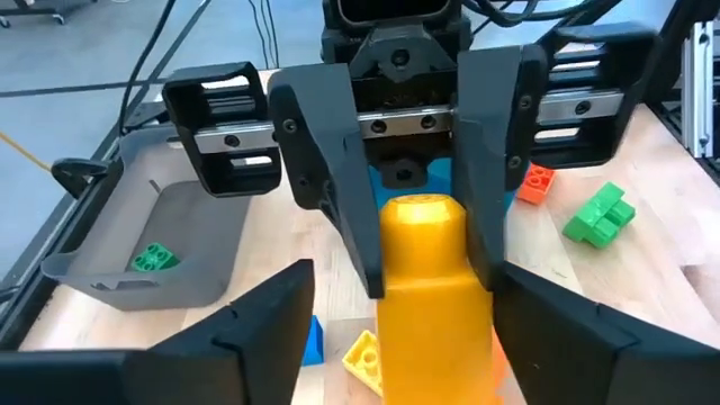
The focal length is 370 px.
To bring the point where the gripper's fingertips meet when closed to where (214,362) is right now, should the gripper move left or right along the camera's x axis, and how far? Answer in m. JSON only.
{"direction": "left", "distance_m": 0.031}

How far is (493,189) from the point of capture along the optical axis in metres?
0.097

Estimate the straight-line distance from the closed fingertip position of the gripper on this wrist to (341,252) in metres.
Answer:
0.277

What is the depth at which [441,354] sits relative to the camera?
0.321 ft

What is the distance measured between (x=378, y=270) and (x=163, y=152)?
0.449m

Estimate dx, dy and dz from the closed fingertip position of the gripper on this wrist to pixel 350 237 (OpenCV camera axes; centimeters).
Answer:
(-1.3, -1.1, -1.3)

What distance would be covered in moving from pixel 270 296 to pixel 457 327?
4.9cm

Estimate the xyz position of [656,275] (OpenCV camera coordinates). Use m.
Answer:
(0.271, 0.063, 0.332)

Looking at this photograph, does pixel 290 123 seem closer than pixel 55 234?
Yes

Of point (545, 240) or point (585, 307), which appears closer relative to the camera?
point (585, 307)

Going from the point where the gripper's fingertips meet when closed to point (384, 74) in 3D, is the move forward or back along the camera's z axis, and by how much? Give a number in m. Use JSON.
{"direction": "forward", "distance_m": 0.036}

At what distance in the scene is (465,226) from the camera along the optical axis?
9.8 centimetres

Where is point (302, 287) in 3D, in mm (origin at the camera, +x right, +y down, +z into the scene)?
(-15, 20, 90)

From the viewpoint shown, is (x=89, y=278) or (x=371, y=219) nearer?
(x=371, y=219)

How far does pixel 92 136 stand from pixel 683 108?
2576 mm

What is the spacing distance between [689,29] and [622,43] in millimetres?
426

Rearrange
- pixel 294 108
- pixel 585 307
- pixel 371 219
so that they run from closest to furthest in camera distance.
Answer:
pixel 585 307
pixel 371 219
pixel 294 108

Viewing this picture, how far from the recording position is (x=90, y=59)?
8.997 ft

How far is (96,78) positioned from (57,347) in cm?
291.4

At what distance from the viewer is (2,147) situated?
2105mm

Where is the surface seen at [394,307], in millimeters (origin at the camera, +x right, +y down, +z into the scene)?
(8, 27, 96)

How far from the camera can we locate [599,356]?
0.061 metres

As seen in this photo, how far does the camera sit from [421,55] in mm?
143

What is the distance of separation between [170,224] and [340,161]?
0.396 metres

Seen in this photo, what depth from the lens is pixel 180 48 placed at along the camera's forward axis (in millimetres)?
2719

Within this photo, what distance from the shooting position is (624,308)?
0.316m

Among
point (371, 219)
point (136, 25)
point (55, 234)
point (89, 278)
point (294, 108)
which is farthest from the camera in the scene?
point (136, 25)
